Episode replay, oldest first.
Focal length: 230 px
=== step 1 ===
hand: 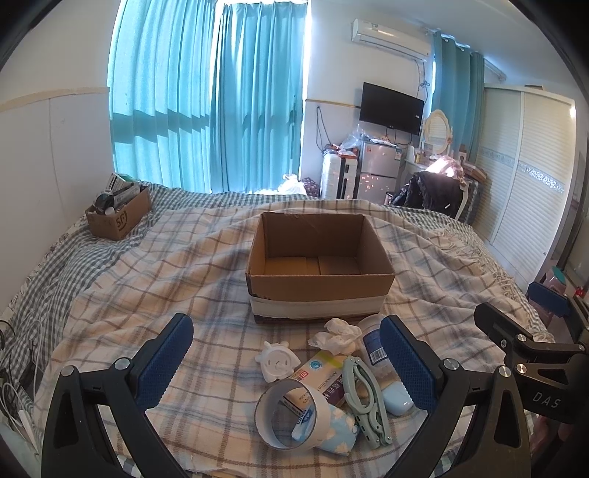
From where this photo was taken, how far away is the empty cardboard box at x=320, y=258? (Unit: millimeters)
498 mm.
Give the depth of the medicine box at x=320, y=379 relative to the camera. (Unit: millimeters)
251 mm.
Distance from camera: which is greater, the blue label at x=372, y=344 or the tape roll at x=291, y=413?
The blue label.
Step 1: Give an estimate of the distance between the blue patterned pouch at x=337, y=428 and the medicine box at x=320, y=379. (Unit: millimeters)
77 mm.
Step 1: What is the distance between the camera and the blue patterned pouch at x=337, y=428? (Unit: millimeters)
179 mm.
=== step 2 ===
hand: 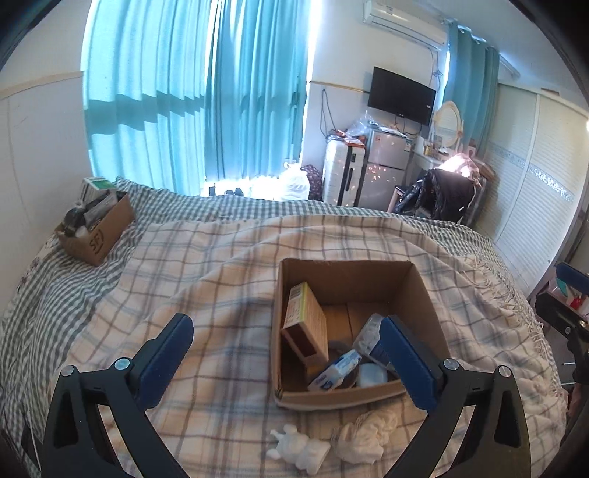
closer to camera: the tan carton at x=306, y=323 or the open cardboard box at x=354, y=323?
The tan carton.
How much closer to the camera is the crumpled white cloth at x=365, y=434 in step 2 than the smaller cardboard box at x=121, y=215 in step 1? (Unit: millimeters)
352 mm.
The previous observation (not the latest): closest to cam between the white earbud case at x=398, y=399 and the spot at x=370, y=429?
The spot at x=370, y=429.
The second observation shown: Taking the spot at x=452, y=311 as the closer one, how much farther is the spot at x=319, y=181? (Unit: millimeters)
1635 mm.
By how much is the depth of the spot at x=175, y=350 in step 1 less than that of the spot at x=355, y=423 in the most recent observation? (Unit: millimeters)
148 mm.
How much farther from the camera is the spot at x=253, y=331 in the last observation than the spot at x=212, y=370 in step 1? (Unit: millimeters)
62 mm.
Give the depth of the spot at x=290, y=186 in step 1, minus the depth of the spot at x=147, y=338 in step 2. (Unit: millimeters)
1546 mm.
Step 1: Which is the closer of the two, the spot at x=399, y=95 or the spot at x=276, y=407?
The spot at x=276, y=407.
